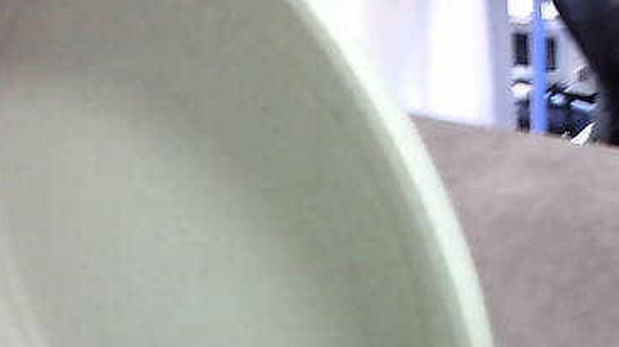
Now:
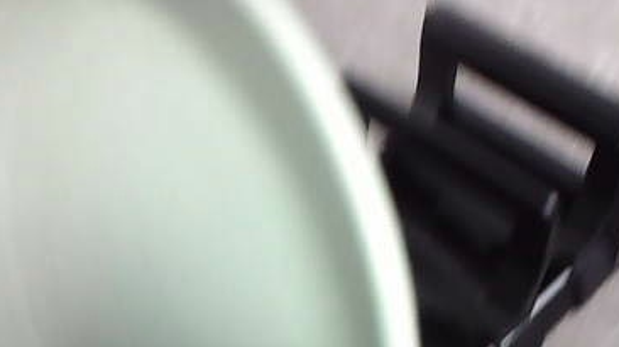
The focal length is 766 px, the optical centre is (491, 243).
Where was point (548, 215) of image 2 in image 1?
out of view
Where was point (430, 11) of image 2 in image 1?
hidden
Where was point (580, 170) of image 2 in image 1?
out of view
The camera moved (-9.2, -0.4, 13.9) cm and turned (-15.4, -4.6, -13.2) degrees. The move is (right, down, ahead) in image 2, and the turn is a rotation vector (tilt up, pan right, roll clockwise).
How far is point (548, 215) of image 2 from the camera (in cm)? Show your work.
In image 1: out of view, so can't triangulate
Estimated depth ≈ 26.2 cm
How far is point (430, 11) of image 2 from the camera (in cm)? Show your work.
In image 1: hidden, so can't triangulate
Estimated depth ≈ 33.1 cm
